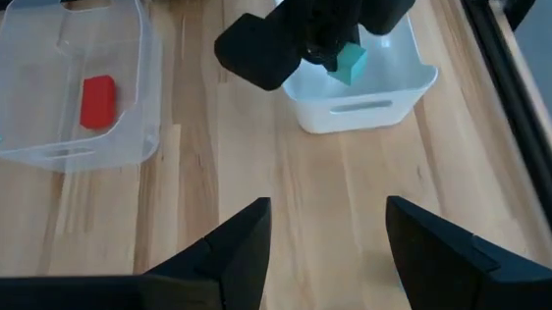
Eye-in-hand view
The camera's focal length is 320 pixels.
[request] Measure the width of the red block located at column 98, row 85 from the image.
[reply] Around 1.5 inches.
